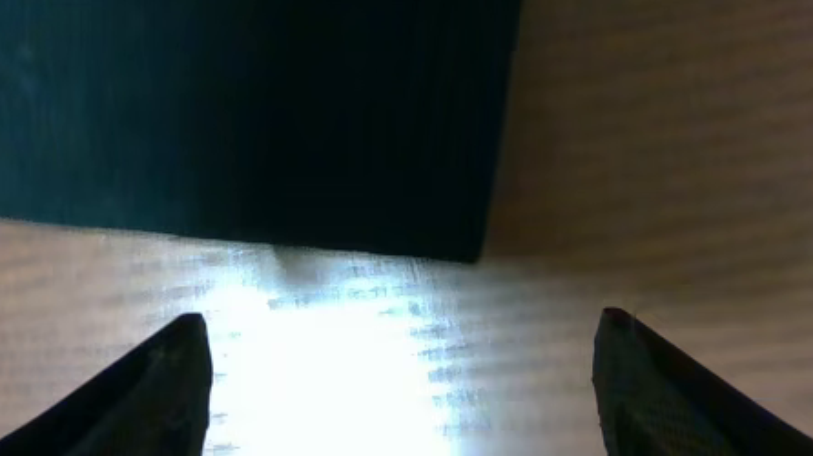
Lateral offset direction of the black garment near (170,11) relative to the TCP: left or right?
My answer: left.

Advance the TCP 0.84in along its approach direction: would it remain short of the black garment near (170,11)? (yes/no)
yes

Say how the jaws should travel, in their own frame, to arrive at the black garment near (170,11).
You'd move 1.7in left, 1.8in up and 1.7in forward.

